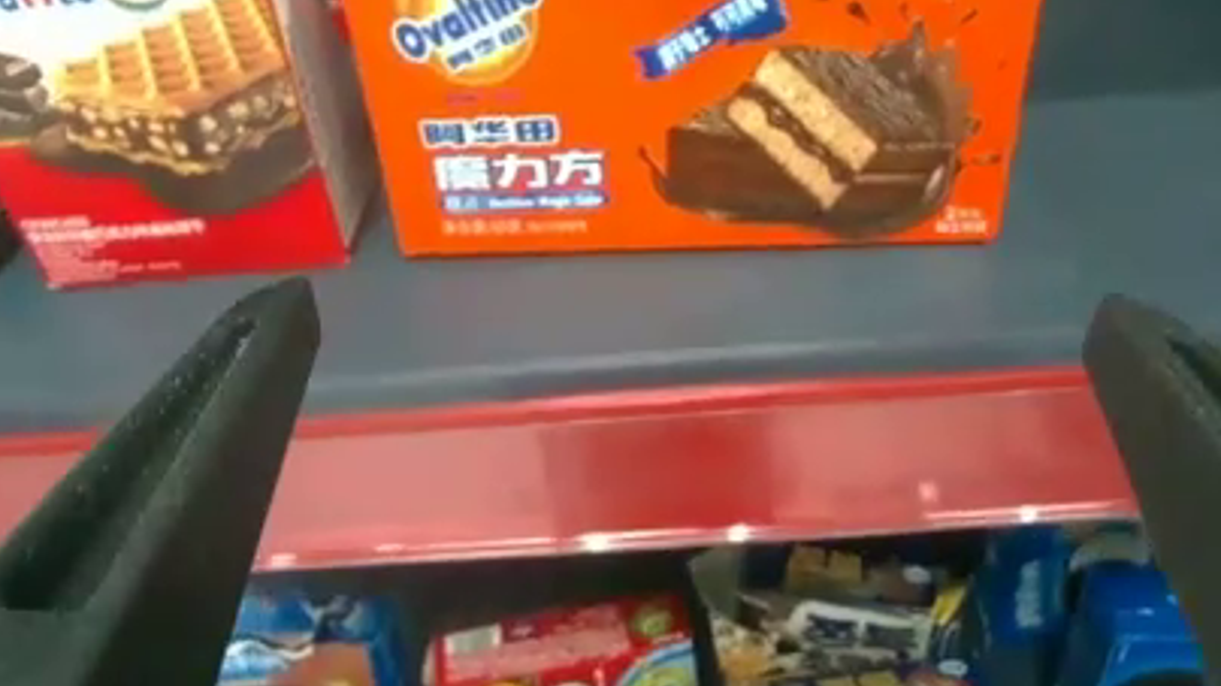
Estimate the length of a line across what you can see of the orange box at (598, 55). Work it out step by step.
Real span ≈ 16.2 cm
Opposite edges: (361, 67), (1031, 34)
Span in the image = sqrt((1031 - 361)^2 + (67 - 34)^2) = 671 px
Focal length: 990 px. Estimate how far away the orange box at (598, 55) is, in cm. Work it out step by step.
Depth = focal length * real span / span in the image = 990 * 16.2 / 671 = 23.9 cm
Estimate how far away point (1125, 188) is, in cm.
28.8
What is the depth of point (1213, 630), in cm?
9.8
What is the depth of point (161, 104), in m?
0.243
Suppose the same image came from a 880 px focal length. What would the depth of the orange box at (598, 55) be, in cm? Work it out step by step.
Depth = focal length * real span / span in the image = 880 * 16.2 / 671 = 21.2 cm
